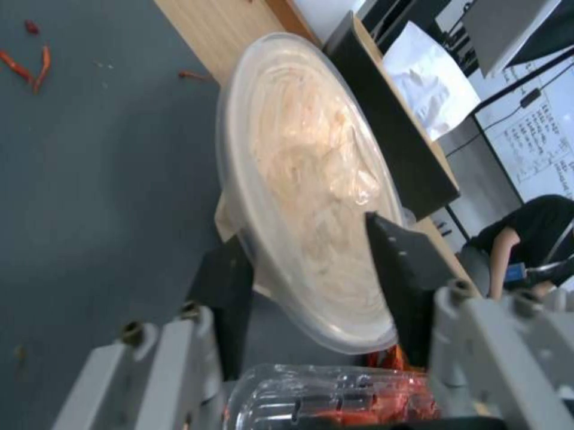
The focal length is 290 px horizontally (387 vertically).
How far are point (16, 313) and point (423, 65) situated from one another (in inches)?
16.94

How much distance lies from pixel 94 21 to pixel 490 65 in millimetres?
988

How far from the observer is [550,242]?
1.49 meters

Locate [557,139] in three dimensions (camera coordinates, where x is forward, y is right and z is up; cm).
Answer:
(195.5, 184.3, 39.8)

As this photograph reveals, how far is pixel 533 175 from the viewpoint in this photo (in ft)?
6.92

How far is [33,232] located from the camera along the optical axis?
0.411ft

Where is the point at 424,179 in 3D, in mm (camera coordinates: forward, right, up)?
(394, 188, 39)

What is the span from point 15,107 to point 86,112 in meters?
0.03

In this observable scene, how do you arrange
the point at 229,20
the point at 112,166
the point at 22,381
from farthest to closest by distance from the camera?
1. the point at 229,20
2. the point at 112,166
3. the point at 22,381

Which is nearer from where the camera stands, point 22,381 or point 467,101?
point 22,381

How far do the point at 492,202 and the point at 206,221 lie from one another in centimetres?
294.8

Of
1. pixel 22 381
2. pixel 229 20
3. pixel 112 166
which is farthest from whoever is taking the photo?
pixel 229 20

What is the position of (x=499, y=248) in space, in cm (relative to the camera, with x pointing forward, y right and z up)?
(159.0, 117.9, -12.6)

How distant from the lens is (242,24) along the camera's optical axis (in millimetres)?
327

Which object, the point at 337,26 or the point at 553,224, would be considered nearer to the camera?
the point at 337,26

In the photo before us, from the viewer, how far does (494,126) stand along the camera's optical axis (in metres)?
2.03

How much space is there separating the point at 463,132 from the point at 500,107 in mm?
332

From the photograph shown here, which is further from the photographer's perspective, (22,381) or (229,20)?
(229,20)

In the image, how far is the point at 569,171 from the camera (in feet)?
6.65

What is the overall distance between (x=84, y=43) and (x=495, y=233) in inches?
78.76

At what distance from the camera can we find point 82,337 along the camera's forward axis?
0.12 meters

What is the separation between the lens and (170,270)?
16.0 centimetres

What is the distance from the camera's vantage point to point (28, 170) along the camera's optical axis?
0.434 feet
